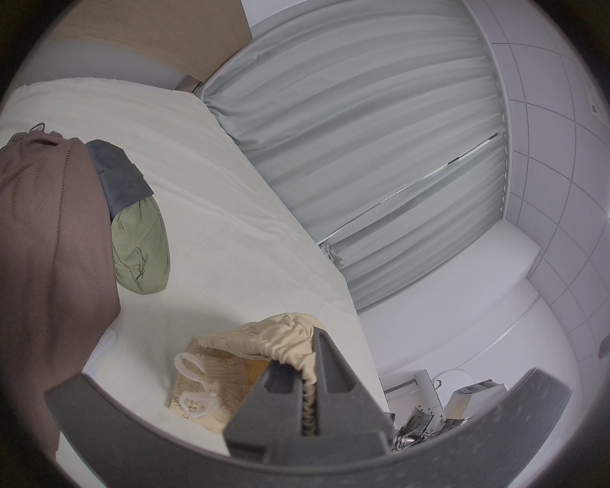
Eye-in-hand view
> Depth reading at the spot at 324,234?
140.4 centimetres.
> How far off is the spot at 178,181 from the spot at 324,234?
118.2 centimetres.
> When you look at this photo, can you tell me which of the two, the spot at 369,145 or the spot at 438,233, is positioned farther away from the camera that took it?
The spot at 438,233.
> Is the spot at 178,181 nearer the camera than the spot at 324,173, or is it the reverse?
The spot at 178,181.
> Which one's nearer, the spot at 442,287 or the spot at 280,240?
The spot at 280,240.
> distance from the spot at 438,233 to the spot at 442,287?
79.0 centimetres.
